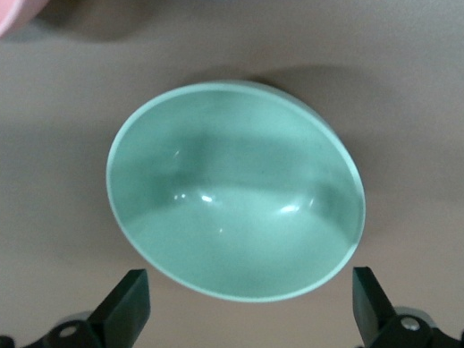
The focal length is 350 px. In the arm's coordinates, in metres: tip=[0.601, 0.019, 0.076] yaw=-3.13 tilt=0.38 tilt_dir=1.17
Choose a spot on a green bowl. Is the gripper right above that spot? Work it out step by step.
Green bowl: at (235, 191)
Where the gripper would land: (275, 184)
Offset right in the picture ≈ -0.028 m
Offset up in the picture ≈ -0.008 m
Picture right, in the arm's axes = (cos(yaw), sin(yaw)) = (cos(-3.13), sin(-3.13)) = (-1.000, -0.012)
Picture up, in the arm's axes = (-sin(yaw), cos(yaw)) = (0.012, -1.000)
Move = offset right × picture right + offset up × picture up = -0.028 × (-1.000, -0.012) + (-0.008) × (0.012, -1.000) = (0.028, 0.008) m
New position = tip + move = (0.601, 0.019) + (0.028, 0.008) = (0.629, 0.027) m
Length of the move = √(0.028² + 0.008²) = 0.029 m
Lined up (within 0.02 m)? 0.029 ≥ 0.02, so no
